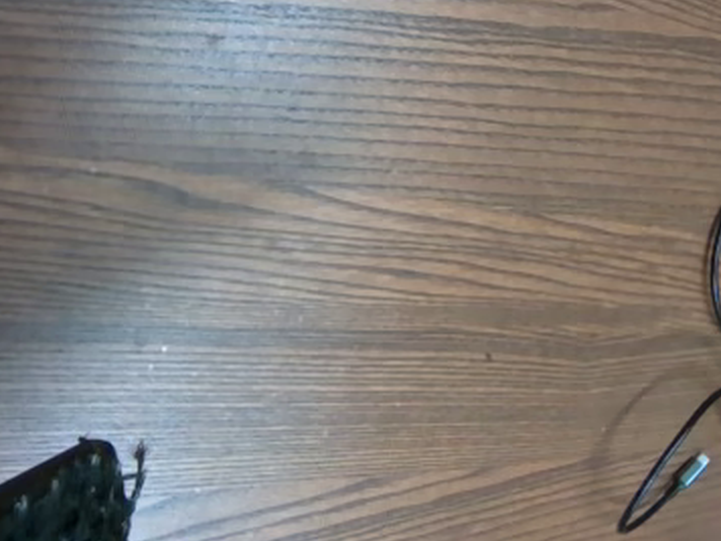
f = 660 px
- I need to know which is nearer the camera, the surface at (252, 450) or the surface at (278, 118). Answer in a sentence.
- In the comparison between the surface at (252, 450) and the surface at (278, 118), the closer to the camera is the surface at (278, 118).
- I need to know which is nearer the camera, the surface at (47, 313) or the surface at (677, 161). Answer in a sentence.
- In the comparison between the surface at (47, 313) and the surface at (677, 161), the closer to the camera is the surface at (47, 313).
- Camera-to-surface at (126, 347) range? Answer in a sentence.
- Relative to the camera, the surface at (126, 347) sits at a depth of 13 inches.
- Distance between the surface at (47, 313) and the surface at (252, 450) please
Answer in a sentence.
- The distance of the surface at (47, 313) from the surface at (252, 450) is about 5 inches.
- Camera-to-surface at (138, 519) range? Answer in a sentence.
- The surface at (138, 519) lies at roughly 14 inches from the camera.
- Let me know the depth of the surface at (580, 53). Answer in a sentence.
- As far as I can tell, the surface at (580, 53) is 14 inches from the camera.
